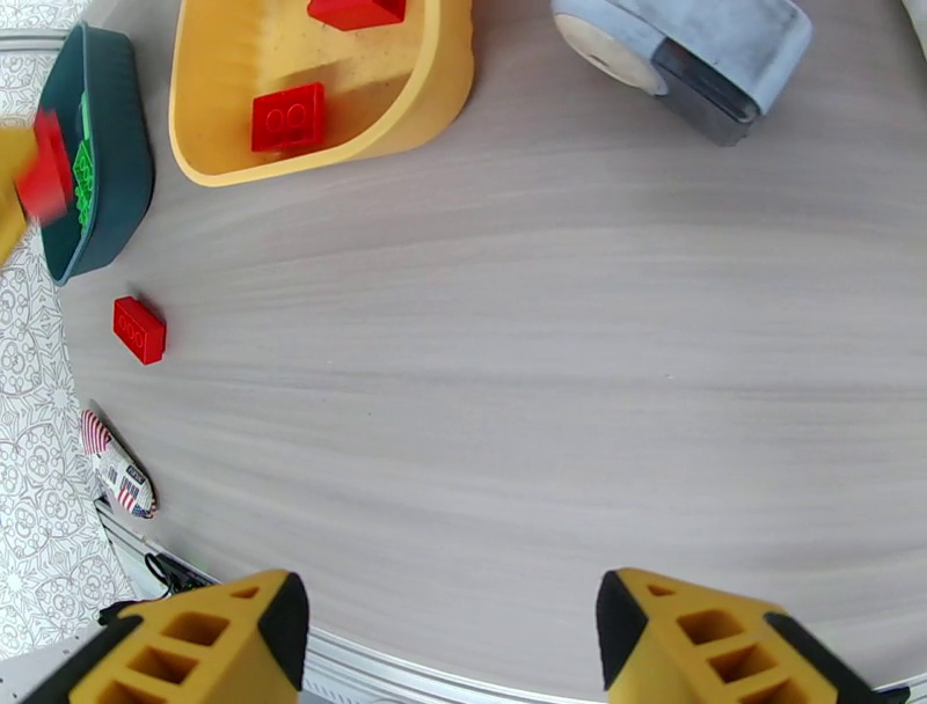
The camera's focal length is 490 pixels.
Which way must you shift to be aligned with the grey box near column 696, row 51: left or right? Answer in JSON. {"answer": "right"}
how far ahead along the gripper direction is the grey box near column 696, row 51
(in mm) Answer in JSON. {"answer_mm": 86}
